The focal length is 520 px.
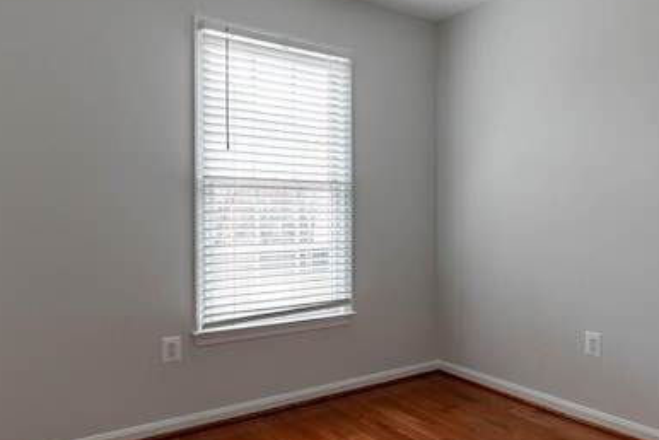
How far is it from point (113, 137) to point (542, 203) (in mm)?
2336

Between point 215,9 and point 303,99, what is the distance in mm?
659

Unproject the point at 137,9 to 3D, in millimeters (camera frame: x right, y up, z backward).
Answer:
(-933, 1045, -2781)

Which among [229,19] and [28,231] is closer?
[28,231]

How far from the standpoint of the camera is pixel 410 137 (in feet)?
12.0

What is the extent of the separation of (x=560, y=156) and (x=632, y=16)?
0.80 m

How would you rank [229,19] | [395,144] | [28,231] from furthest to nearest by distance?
[395,144]
[229,19]
[28,231]

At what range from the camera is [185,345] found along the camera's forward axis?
288 cm

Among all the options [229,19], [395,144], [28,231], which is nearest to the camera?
[28,231]

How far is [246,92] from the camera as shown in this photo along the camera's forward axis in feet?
9.91

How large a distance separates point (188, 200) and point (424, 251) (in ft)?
5.52

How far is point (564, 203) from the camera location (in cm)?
286

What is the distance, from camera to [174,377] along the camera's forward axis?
2858 millimetres

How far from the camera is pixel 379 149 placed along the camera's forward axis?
3.51 metres

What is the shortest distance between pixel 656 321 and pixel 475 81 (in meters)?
1.90

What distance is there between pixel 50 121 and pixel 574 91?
2.65 m

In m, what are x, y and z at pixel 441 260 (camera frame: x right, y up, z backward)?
(0.83, -0.30, -3.76)

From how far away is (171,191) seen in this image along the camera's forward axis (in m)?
2.85

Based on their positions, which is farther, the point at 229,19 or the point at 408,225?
the point at 408,225

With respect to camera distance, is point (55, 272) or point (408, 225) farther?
point (408, 225)

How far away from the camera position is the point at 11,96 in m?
2.51

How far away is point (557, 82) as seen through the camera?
291 centimetres

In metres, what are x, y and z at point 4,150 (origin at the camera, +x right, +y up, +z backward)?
(-1.39, 0.30, -2.49)
